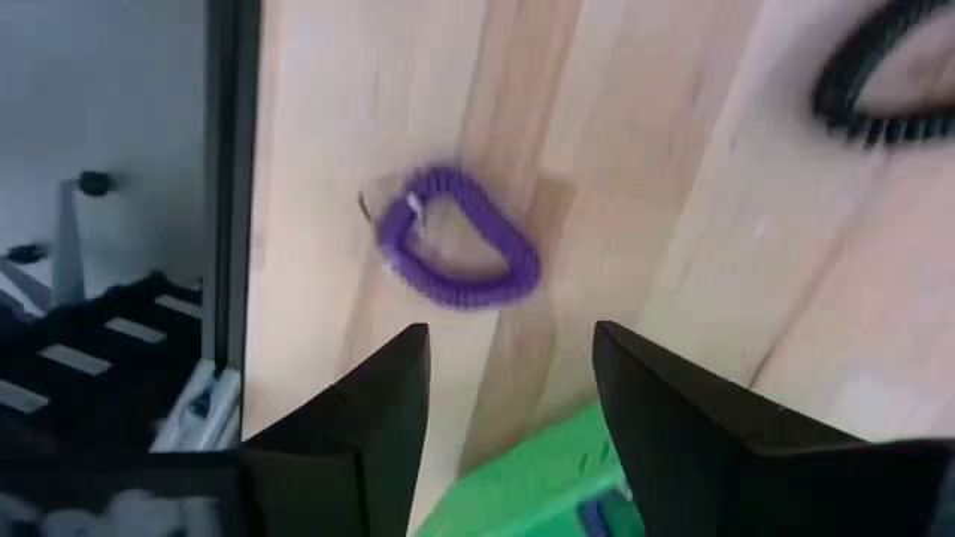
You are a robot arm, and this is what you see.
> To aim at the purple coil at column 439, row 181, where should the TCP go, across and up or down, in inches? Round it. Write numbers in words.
One inch left, then one inch up
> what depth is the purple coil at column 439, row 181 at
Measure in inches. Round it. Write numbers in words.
Six inches
